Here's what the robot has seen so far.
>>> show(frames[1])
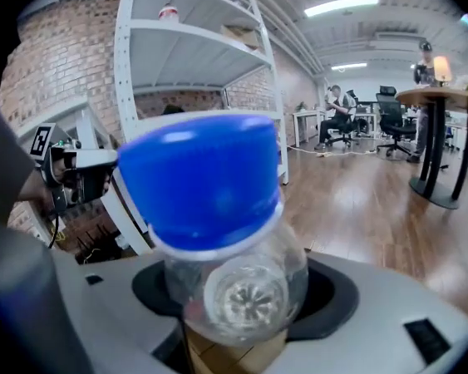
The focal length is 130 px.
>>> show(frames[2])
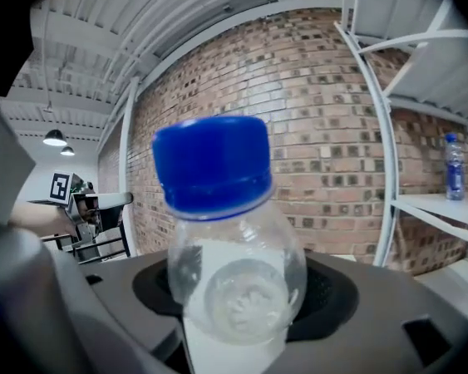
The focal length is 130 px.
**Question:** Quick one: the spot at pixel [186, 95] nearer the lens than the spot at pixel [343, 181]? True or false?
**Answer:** False.

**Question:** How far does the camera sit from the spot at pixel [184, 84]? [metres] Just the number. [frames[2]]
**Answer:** 0.84

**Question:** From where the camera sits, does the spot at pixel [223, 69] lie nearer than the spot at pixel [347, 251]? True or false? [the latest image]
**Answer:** False.

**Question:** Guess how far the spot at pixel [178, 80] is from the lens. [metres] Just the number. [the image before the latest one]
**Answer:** 0.75

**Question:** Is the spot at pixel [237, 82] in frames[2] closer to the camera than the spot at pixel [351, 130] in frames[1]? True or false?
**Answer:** True.

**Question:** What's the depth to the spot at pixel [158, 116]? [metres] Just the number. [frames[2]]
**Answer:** 1.03

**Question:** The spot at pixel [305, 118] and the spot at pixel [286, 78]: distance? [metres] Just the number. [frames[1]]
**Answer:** 1.09

